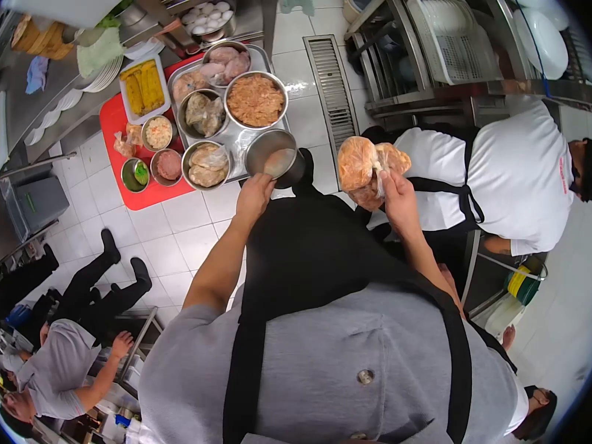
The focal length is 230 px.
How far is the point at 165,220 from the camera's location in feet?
4.391

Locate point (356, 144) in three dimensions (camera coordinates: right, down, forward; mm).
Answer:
(121, -152, 421)

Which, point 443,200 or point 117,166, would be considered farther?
point 117,166

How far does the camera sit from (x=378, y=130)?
118.4 centimetres

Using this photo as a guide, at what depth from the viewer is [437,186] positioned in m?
0.485

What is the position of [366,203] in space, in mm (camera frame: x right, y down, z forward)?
(155, -38, 479)

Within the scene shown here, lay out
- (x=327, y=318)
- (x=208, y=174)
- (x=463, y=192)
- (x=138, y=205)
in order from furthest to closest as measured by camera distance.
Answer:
(x=138, y=205), (x=208, y=174), (x=463, y=192), (x=327, y=318)

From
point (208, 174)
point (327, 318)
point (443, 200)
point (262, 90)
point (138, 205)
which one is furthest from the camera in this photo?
point (138, 205)

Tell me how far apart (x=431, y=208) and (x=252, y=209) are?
0.466 m

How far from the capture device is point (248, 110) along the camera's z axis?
1.804ft

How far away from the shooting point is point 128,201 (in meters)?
0.718

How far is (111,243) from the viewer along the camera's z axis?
1300 millimetres

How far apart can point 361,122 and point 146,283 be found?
1.882 meters

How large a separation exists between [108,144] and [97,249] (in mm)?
1123

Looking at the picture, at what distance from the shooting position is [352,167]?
0.422m

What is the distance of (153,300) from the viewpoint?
4.843 feet

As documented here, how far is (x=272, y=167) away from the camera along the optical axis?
0.713 meters

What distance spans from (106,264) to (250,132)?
162.0 centimetres

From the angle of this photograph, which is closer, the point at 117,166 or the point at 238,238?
the point at 238,238

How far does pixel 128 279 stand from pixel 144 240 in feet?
1.390

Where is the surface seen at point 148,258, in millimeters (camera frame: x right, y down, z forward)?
(-1085, 287, 1408)

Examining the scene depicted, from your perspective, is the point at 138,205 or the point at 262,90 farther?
the point at 138,205

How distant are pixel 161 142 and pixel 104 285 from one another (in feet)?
5.545
